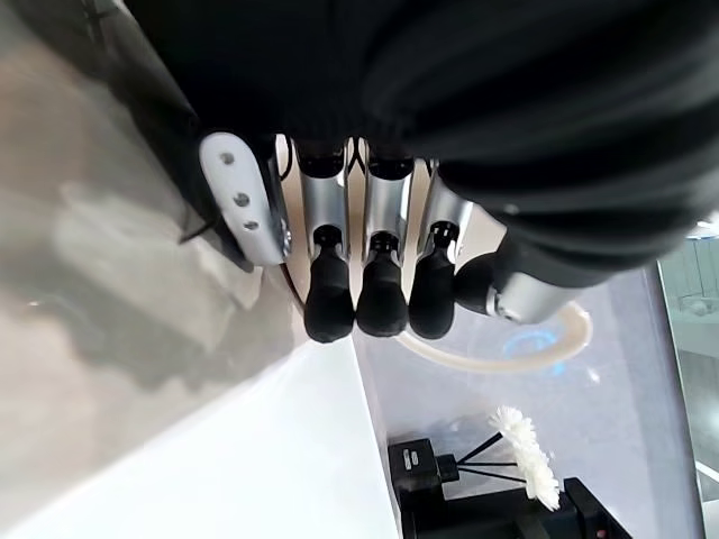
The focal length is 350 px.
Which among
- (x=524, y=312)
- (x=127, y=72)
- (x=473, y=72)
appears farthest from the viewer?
(x=524, y=312)

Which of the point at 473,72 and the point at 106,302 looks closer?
the point at 473,72

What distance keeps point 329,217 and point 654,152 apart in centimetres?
9.3

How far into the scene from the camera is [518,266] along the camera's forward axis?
0.09 meters

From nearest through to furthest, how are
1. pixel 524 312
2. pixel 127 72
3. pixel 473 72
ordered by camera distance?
pixel 473 72 → pixel 127 72 → pixel 524 312

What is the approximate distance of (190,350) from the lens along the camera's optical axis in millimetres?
119

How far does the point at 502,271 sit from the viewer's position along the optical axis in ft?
0.33

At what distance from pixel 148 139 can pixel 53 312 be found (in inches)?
1.92

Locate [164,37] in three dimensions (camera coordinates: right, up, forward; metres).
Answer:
(-0.036, 0.045, 0.062)

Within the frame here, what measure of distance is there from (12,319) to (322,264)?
0.08 metres

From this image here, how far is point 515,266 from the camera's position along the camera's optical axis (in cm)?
9.4

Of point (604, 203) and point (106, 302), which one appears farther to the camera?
point (106, 302)

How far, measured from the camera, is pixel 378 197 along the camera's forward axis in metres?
0.12

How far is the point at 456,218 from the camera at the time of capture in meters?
0.13

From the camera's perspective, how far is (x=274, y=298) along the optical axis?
0.17 m

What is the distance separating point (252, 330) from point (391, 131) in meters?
0.11

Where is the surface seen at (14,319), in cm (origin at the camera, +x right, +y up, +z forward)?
(-6.4, -0.5, 6.3)

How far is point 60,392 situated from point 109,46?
77mm

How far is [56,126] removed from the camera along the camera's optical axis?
2.73 inches

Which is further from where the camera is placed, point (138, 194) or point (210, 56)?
point (138, 194)

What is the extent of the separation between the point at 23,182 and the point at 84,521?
0.07 meters

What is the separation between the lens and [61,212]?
71mm

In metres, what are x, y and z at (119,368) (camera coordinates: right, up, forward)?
(-0.062, -0.020, 0.089)
